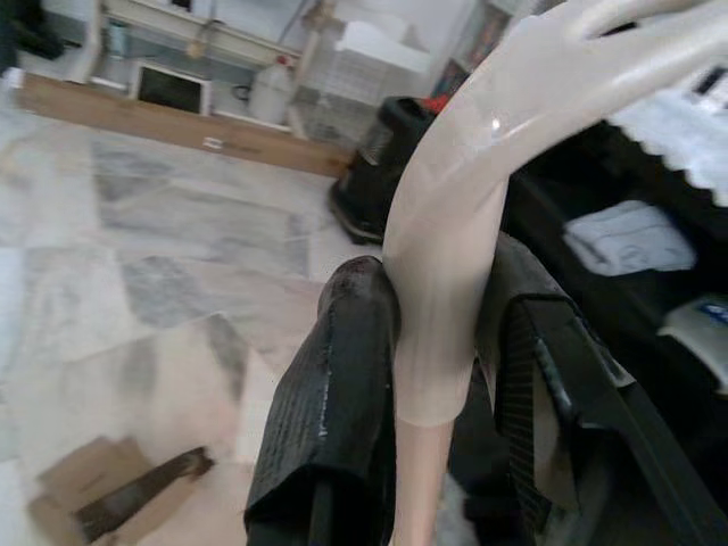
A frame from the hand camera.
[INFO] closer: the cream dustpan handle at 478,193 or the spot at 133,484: The cream dustpan handle at 478,193.
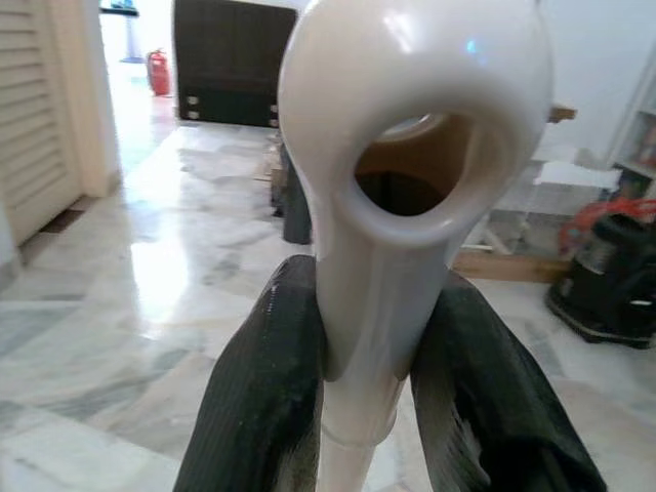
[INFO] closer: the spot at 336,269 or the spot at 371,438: The spot at 336,269.
